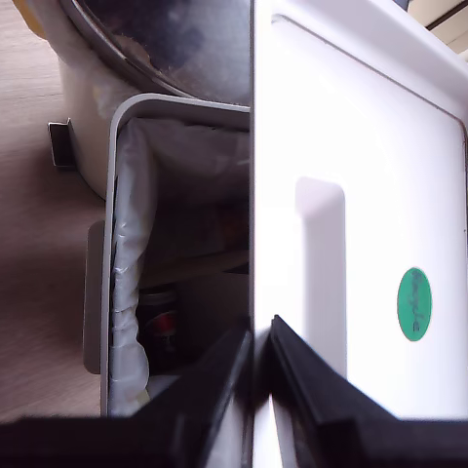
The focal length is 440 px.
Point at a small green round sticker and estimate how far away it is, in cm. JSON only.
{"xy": [414, 299], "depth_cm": 20.7}
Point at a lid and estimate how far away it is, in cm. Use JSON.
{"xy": [186, 44], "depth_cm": 31.0}
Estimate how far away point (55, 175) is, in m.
0.875
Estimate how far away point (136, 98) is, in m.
0.261
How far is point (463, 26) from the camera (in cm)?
49.1
